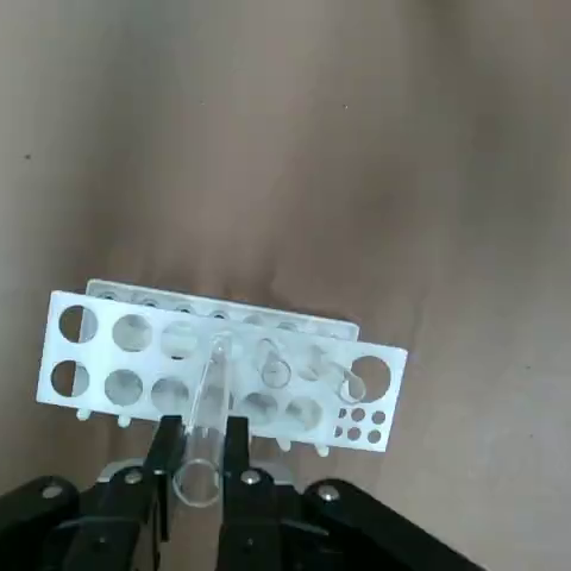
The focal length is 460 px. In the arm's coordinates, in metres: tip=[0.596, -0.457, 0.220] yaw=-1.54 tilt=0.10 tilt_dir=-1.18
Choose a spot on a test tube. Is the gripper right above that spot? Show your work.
Test tube: at (198, 475)
Going straight down, the gripper lands at: (206, 441)
Error right in the image: about -0.003 m
Error up in the image: about 0.001 m
Image right, in the arm's axes = (cos(yaw), sin(yaw)) = (cos(-1.54), sin(-1.54)) = (0.031, -1.000)
Image up, in the arm's axes = (-sin(yaw), cos(yaw)) = (1.000, 0.031)
Move = error right * image right + error up * image up = -0.003 * (0.031, -1.000) + 0.001 * (1.000, 0.031) = (0.001, 0.003) m
Goal = tip + move = (0.596, -0.457) + (0.001, 0.003) = (0.597, -0.454) m
Distance to move = sqrt(0.001^2 + 0.003^2) = 0.003 m
Lined up (within 0.02 m)? 0.003 < 0.02, so yes
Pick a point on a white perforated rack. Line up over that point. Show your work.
White perforated rack: at (139, 356)
Going straight down, the gripper lands at: (206, 441)
Error right in the image: about -0.037 m
Error up in the image: about 0.001 m
Image right, in the arm's axes = (cos(yaw), sin(yaw)) = (cos(-1.54), sin(-1.54)) = (0.031, -1.000)
Image up, in the arm's axes = (-sin(yaw), cos(yaw)) = (1.000, 0.031)
Move = error right * image right + error up * image up = -0.037 * (0.031, -1.000) + 0.001 * (1.000, 0.031) = (0.000, 0.037) m
Goal = tip + move = (0.596, -0.457) + (0.000, 0.037) = (0.596, -0.420) m
Distance to move = sqrt(0.000^2 + 0.037^2) = 0.037 m
Lined up to begin with (within 0.02 m)? 0.037 >= 0.02, so no
